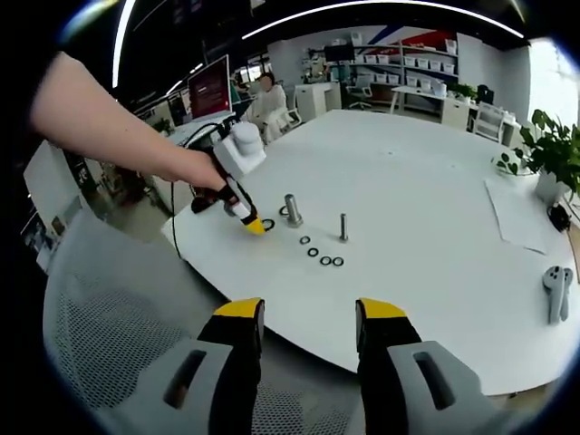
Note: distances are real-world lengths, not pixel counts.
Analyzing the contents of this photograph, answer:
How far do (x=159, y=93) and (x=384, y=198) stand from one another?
5804 mm

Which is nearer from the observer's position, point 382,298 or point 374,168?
point 382,298

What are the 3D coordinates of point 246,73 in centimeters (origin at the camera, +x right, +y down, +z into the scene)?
(-150.8, -382.4, 390.2)

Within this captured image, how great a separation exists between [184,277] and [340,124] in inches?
34.85

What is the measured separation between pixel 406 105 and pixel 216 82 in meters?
5.128

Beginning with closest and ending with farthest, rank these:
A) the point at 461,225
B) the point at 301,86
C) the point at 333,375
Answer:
the point at 333,375 < the point at 461,225 < the point at 301,86

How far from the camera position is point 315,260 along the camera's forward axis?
1.044ft

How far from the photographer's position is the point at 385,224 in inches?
13.70

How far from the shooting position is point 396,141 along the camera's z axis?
0.624m

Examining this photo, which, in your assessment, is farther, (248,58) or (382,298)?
(248,58)

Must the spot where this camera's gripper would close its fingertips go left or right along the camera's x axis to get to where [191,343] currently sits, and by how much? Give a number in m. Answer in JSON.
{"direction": "left", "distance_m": 0.057}

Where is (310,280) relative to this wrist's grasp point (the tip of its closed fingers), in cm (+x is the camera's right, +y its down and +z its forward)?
(0.2, 4.6, 16.4)

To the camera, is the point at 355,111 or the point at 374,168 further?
the point at 355,111

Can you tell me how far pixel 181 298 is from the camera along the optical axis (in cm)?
29.3

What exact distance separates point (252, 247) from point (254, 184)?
0.790 feet

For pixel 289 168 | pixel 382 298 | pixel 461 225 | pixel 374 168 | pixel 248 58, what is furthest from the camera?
pixel 248 58

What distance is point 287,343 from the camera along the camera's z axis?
0.222 meters

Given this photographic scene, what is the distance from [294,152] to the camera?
65.9 centimetres

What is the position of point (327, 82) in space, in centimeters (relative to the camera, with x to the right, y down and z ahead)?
(62.8, -334.6, 386.8)

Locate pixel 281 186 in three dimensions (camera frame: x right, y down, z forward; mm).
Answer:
(-56, -81, 507)

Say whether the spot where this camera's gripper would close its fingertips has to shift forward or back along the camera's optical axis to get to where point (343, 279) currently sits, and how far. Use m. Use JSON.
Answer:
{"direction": "forward", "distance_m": 0.155}

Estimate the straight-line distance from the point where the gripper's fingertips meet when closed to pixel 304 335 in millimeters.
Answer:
147

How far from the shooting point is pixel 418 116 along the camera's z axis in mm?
3355

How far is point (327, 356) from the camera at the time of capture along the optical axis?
19.8 cm

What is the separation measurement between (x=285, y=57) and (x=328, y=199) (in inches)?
217.07

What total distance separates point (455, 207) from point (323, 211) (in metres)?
0.318

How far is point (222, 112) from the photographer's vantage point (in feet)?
2.039
